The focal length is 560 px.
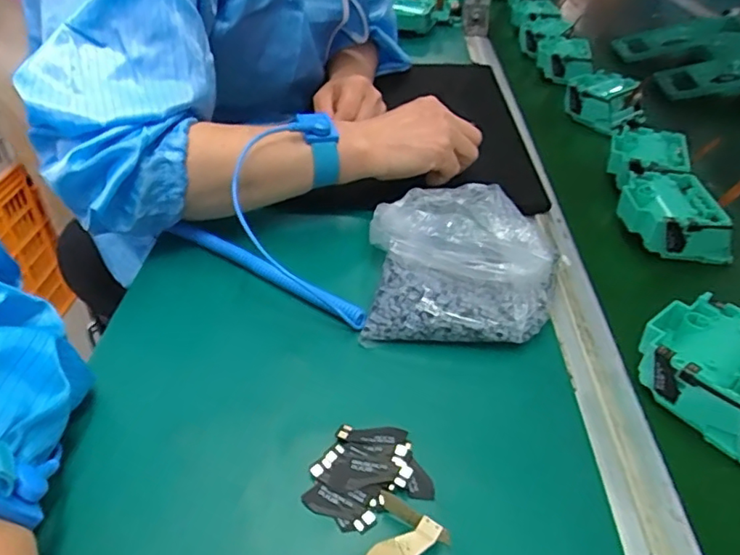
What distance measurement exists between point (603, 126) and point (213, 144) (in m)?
0.47

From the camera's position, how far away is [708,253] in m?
0.46

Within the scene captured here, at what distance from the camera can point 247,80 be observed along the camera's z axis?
1.674ft

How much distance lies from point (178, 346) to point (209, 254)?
0.09 metres

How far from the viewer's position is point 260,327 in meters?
0.38

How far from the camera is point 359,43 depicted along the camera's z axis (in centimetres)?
64.2

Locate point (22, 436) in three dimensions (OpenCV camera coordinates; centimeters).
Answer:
(-15.5, 7.1, 24.7)

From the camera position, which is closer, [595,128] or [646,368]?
[646,368]

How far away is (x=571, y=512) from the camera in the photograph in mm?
290

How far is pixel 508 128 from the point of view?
2.047 ft

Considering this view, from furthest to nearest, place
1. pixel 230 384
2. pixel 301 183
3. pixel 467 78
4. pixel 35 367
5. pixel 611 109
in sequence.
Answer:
pixel 467 78, pixel 611 109, pixel 301 183, pixel 230 384, pixel 35 367

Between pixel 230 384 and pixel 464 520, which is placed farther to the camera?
pixel 230 384

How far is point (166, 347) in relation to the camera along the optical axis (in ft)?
1.20

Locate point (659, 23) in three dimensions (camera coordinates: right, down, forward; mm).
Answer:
(490, -431, 973)

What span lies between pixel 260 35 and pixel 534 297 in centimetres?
32.2

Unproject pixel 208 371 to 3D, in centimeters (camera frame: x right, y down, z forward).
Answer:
(-10.2, 5.9, 35.1)

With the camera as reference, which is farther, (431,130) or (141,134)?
(431,130)

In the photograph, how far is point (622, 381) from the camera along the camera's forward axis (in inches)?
14.16

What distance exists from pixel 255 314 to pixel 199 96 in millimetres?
163

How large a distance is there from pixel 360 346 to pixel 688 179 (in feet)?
1.10

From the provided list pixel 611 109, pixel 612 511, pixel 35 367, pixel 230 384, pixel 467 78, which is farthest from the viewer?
pixel 467 78

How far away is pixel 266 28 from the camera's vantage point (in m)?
0.49

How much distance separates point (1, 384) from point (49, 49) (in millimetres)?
229
